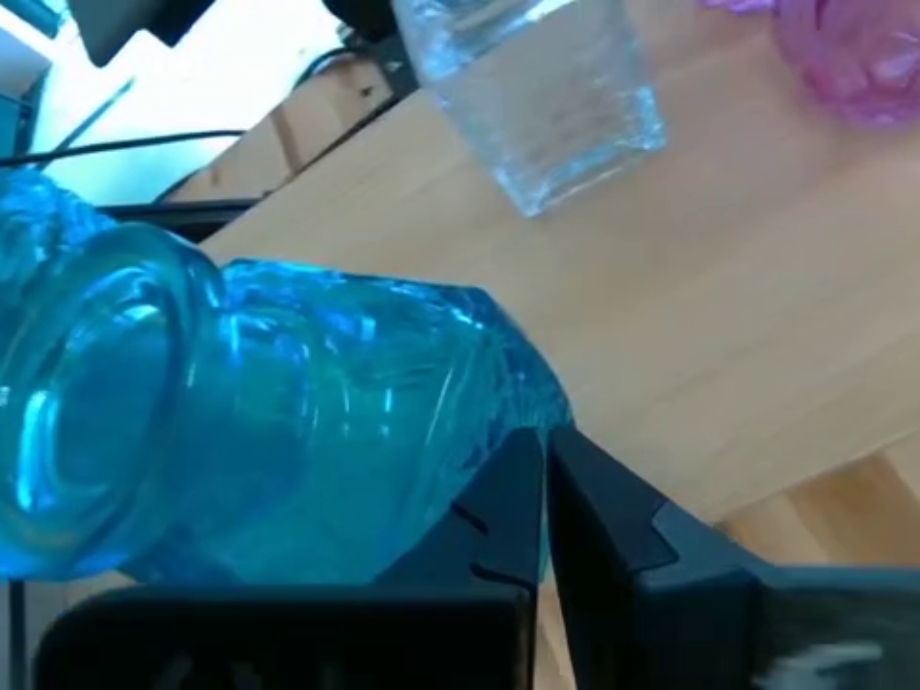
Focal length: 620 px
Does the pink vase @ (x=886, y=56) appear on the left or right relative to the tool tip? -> right
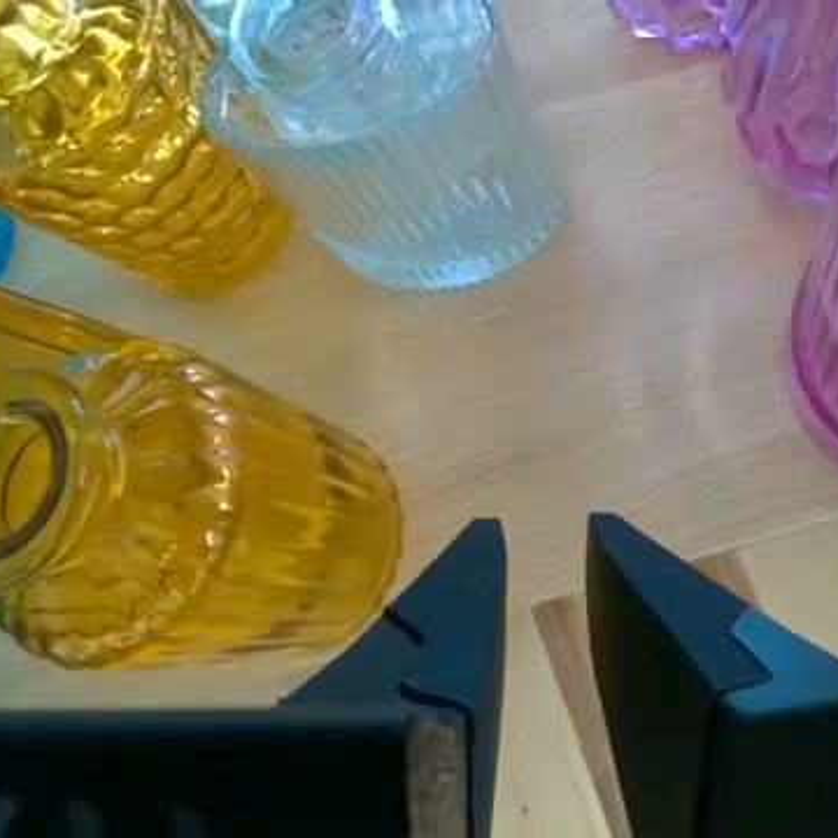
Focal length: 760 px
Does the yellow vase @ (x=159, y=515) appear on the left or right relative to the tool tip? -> left
